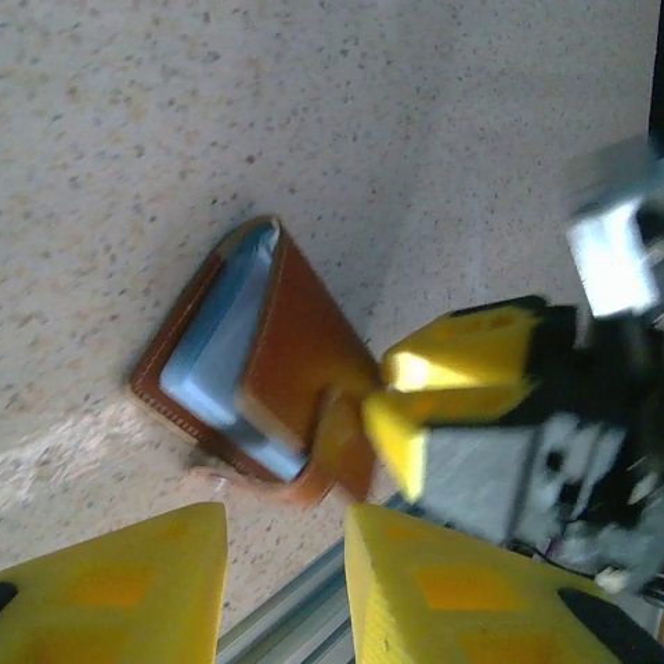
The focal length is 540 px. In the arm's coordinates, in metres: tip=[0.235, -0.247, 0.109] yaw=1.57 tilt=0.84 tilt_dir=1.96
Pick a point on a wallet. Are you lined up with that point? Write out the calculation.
Wallet: at (255, 367)
Where the gripper would land if lowered straight down: (52, 403)
Gap right in the picture ≈ 0.054 m
Gap up in the picture ≈ 0.007 m
Picture right, in the arm's axes = (cos(yaw), sin(yaw)) = (cos(1.57), sin(1.57)) = (0.001, 1.000)
Picture up, in the arm's axes = (-sin(yaw), cos(yaw)) = (-1.000, 0.001)
Move = gap right × picture right + gap up × picture up = 0.054 × (0.001, 1.000) + 0.007 × (-1.000, 0.001) = (-0.007, 0.054) m
Goal = tip + move = (0.235, -0.247) + (-0.007, 0.054) = (0.228, -0.193) m
Length of the move = √((-0.007)² + 0.054²) = 0.054 m
Lined up (within 0.02 m)? 0.054 ≥ 0.02, so no
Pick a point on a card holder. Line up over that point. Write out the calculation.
Card holder: at (307, 376)
Where the gripper would land if lowered straight down: (52, 403)
Gap right in the picture ≈ 0.079 m
Gap up in the picture ≈ -0.001 m
Picture right, in the arm's axes = (cos(yaw), sin(yaw)) = (cos(1.57), sin(1.57)) = (0.001, 1.000)
Picture up, in the arm's axes = (-sin(yaw), cos(yaw)) = (-1.000, 0.001)
Move = gap right × picture right + gap up × picture up = 0.079 × (0.001, 1.000) + (-0.001) × (-1.000, 0.001) = (0.001, 0.079) m
Goal = tip + move = (0.235, -0.247) + (0.001, 0.079) = (0.236, -0.168) m
Length of the move = √(0.001² + 0.079²) = 0.079 m
Lined up before the move (within 0.02 m)? 0.079 ≥ 0.02, so no
